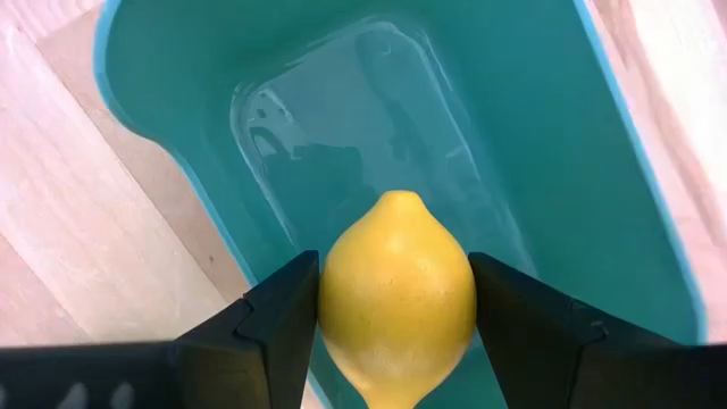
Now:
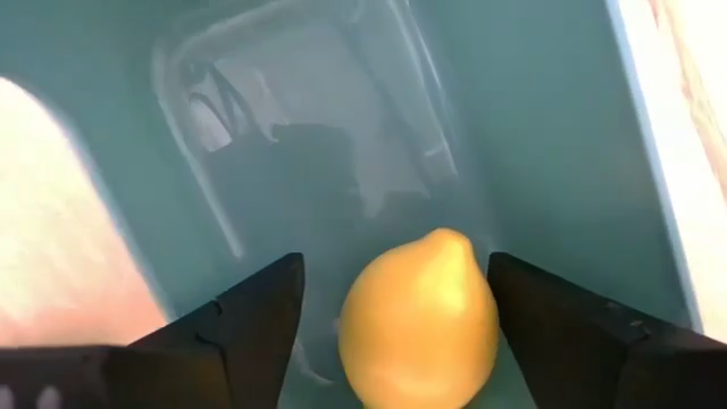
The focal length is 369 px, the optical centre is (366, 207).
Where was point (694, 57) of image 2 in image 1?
[664, 90]
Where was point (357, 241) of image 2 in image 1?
hidden
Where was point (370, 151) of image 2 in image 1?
[378, 170]
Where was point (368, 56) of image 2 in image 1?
[378, 89]
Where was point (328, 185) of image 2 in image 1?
[342, 199]
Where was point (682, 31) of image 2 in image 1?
[652, 67]
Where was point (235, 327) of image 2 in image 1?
on the gripper
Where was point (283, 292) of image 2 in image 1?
on the gripper
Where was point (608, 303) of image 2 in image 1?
on the gripper
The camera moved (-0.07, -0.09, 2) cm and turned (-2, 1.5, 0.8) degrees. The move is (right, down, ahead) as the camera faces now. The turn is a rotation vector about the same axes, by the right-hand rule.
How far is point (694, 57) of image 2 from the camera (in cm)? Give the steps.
In image 1: (664, 90)
Lens distortion: small
Corrected for the turn = (664, 90) rotated by (2, -1.5, -0.8) degrees = (650, 74)
Disparity in x = 650 - 694 = -44 px
Pixels from centre = 650 - 366 = 284 px
Depth = (focal length * move right - pixels from centre * move ahead) / disparity = (369 * (-0.07) - 284 * 2) / (-44) = (-25.83 - 568) / (-44) = -593.83 / (-44) = 13.5 cm
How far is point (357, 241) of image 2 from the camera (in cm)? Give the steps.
In image 1: hidden, so can't triangulate
Depth by eye: about 12.4 cm
